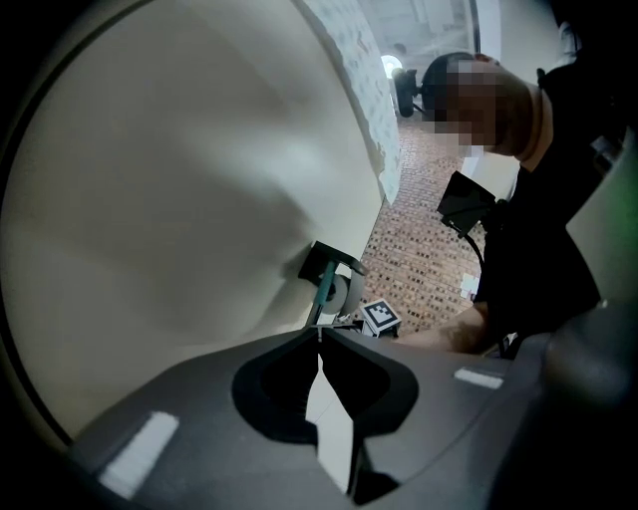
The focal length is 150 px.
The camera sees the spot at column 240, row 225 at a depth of 7.5 in.
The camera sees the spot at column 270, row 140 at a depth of 7.0 in.
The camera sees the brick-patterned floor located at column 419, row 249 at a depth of 72.0 in.
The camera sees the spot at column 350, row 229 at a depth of 18.8 in.
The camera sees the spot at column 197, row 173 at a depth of 5.0 in.
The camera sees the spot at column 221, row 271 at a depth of 7.4 in.
